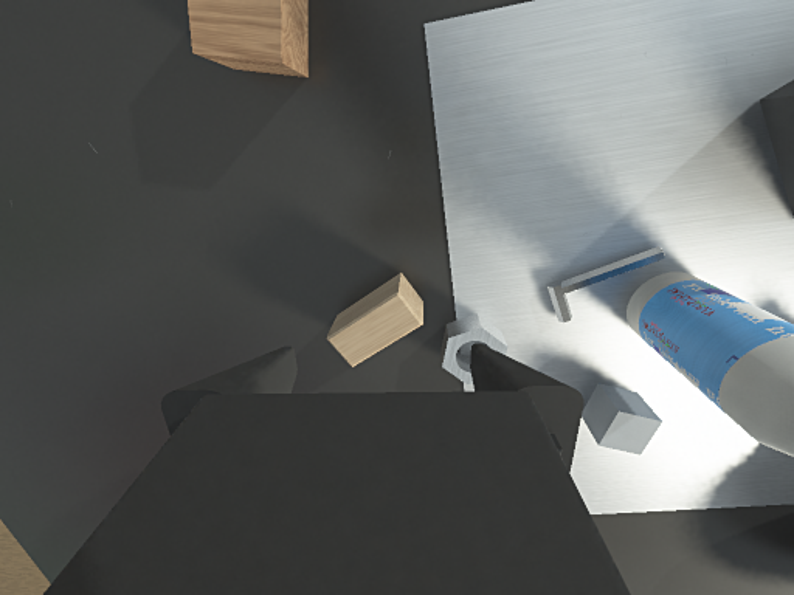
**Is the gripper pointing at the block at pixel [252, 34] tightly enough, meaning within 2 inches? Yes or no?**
no

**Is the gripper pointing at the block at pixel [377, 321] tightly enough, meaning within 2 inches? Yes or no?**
yes

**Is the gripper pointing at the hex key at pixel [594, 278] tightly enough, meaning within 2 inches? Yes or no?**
no

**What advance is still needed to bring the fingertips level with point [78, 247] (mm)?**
118 millimeters

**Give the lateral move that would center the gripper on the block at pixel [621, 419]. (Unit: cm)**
right by 15.1 centimeters

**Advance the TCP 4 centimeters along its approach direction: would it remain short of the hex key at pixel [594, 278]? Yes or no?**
yes

